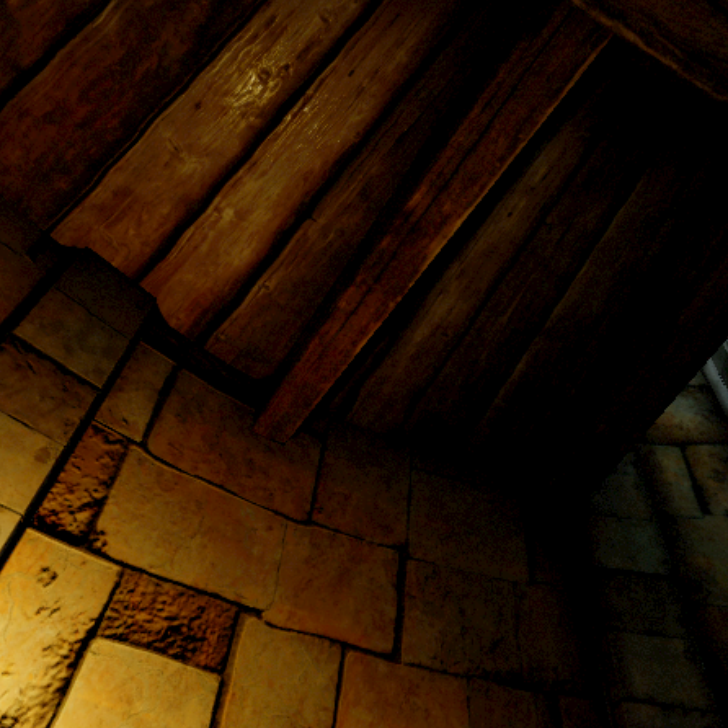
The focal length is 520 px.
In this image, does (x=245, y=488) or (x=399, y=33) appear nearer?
(x=399, y=33)

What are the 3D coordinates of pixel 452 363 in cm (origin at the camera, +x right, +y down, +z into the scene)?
(53, 0, 323)

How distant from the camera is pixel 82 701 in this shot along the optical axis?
1933 mm

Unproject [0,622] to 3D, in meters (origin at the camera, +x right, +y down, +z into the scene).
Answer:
(-1.42, 1.01, 1.88)

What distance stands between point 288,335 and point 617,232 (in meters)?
1.82

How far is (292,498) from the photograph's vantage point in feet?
10.1

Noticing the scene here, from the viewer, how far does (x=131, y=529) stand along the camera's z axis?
2.42 m

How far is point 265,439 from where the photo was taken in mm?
3241

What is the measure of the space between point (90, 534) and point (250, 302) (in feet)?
4.92

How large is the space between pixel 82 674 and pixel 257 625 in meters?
0.81

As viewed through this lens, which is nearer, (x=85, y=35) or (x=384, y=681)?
(x=85, y=35)

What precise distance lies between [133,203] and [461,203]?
1.69m

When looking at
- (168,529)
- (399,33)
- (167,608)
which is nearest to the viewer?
(399,33)

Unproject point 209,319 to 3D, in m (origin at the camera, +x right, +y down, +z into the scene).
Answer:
(-0.96, -0.27, 3.17)

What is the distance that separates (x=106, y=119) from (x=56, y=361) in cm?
115

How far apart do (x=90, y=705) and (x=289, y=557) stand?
1.16 m

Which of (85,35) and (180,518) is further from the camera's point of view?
(180,518)

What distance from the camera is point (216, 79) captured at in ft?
7.45

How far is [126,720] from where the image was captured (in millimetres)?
1984

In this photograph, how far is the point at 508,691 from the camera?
2744 millimetres

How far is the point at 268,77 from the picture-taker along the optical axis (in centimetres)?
225

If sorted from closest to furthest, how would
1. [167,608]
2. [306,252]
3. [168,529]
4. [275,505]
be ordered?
[167,608]
[168,529]
[306,252]
[275,505]

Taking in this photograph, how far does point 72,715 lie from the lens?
189cm
